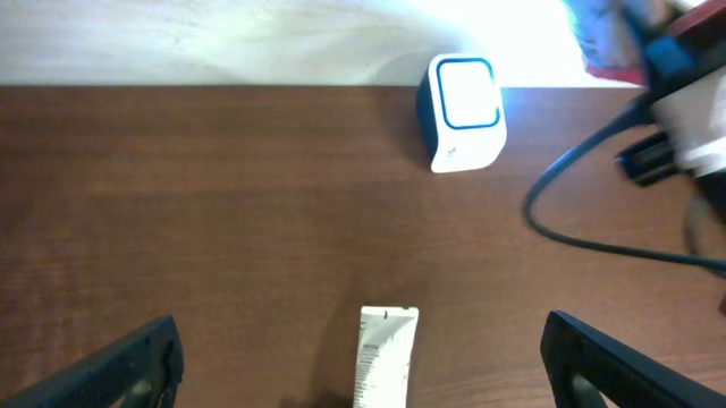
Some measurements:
the white barcode scanner how wide
[mm] Use a full sentence.
To fit around the white barcode scanner, the fingers should spread 103 mm.
How much distance separates the camera from the white tube in mm? Use a full sentence.
The white tube has a depth from the camera of 332 mm.
Measure the white barcode scanner for me, longest side. [mm] Use a full sentence.
The physical length of the white barcode scanner comes to roughly 145 mm.
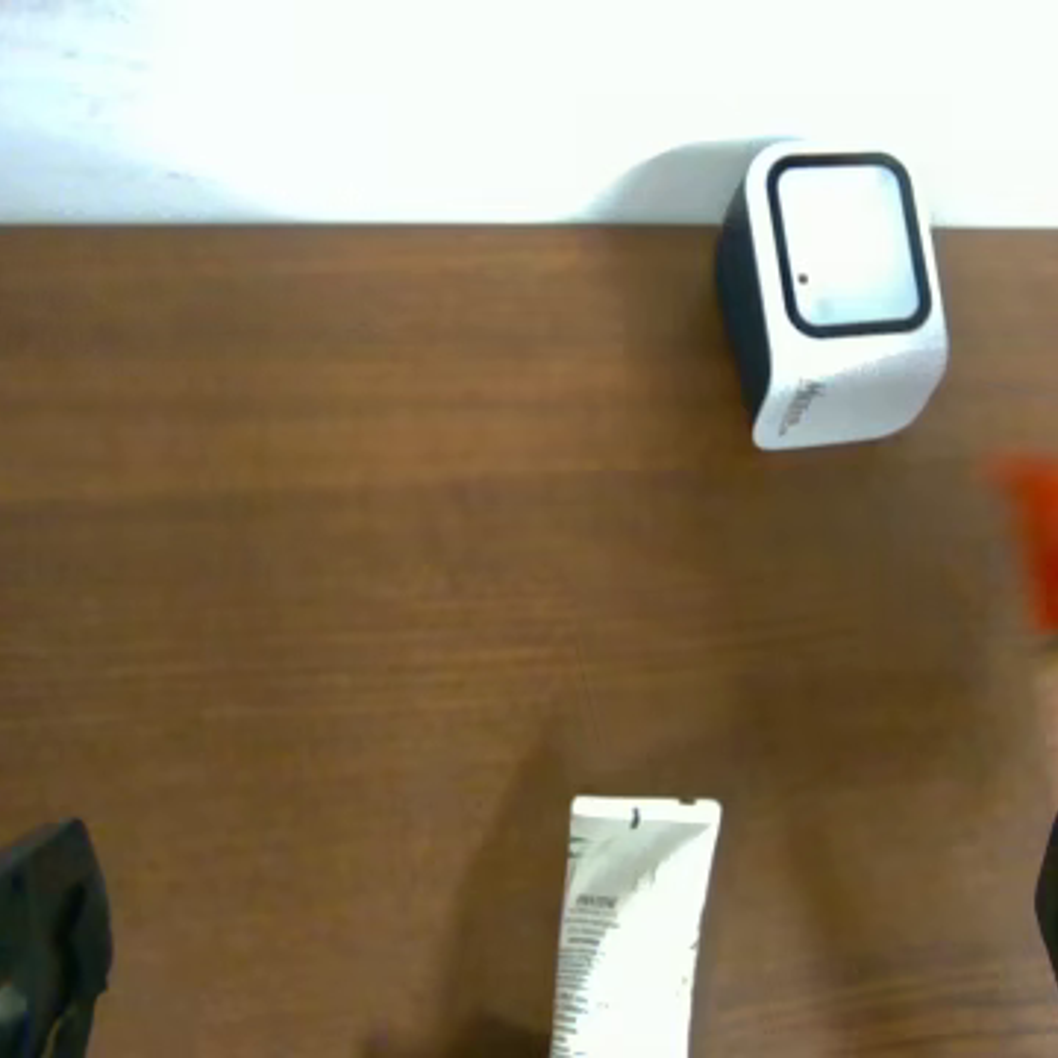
How much distance separates the camera from the white barcode scanner in mm? Use a full sentence.
The white barcode scanner has a depth from the camera of 444 mm.
